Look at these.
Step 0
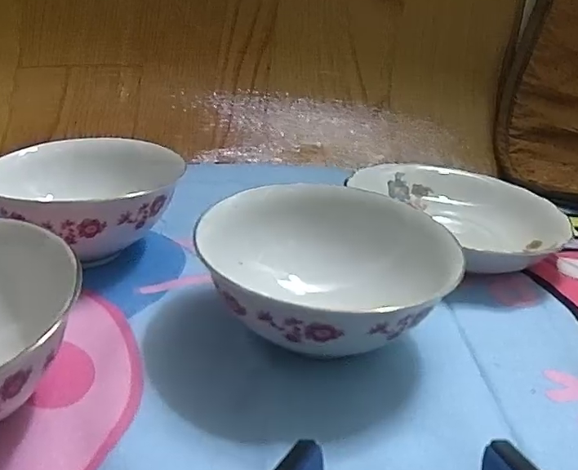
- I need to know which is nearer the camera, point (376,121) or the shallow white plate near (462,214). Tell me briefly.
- The shallow white plate near (462,214) is in front.
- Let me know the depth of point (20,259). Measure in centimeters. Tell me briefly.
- Maybe 19.0 centimetres.
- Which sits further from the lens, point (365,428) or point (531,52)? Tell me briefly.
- Point (531,52) is the more distant one.
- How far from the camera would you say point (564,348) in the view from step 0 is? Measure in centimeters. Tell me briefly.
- Around 22.5 centimetres.
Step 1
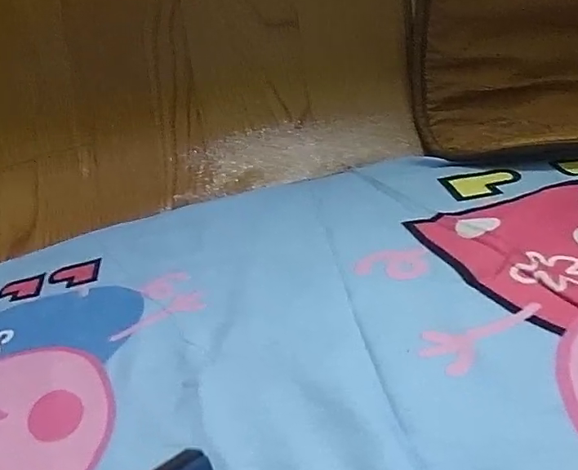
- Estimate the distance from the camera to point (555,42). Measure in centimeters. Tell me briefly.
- Depth: 48.2 centimetres.
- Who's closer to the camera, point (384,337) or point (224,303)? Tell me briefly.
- Point (384,337), it seems.
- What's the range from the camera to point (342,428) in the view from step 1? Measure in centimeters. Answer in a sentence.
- The camera is 23.0 centimetres from point (342,428) in the view from step 1.
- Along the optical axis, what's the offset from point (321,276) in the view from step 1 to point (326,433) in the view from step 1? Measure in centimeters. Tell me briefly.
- Around -10.0 centimetres, I think.
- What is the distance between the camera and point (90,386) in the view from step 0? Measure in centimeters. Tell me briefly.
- About 18.8 centimetres.
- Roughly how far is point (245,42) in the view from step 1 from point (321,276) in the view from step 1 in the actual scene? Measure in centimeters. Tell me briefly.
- Somewhere around 23.1 centimetres.
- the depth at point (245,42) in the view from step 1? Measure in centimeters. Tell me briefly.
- Roughly 46.8 centimetres from the viewpoint.
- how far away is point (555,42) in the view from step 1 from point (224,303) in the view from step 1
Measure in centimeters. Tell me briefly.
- I get 37.1 centimetres.
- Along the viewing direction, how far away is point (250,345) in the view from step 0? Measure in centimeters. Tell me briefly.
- It's 21.3 centimetres away.
